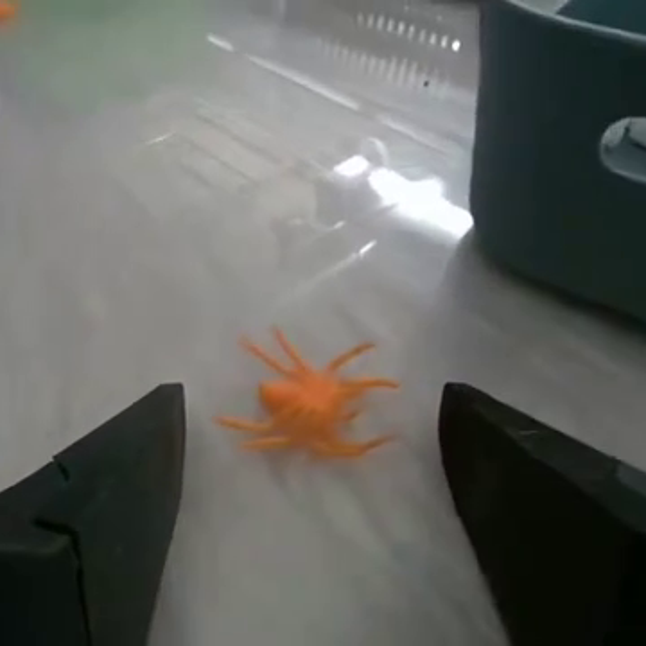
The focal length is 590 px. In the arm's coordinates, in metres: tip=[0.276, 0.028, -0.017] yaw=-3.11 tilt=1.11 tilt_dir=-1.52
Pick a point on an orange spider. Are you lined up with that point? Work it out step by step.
Orange spider: at (305, 401)
Spot straight below the gripper: (328, 434)
Error right in the picture ~ -0.005 m
Error up in the picture ~ 0.007 m
Picture right, in the arm's axes = (cos(yaw), sin(yaw)) = (cos(-3.11), sin(-3.11)) = (-1.000, -0.032)
Picture up, in the arm's axes = (-sin(yaw), cos(yaw)) = (0.032, -1.000)
Move = error right * picture right + error up * picture up = -0.005 * (-1.000, -0.032) + 0.007 * (0.032, -1.000) = (0.005, -0.007) m
New position = tip + move = (0.276, 0.028) + (0.005, -0.007) = (0.281, 0.021) m
Distance to move = sqrt(0.005**2 + (-0.007)**2) = 0.009 m
Lined up (within 0.02 m)? 0.009 < 0.02, so yes
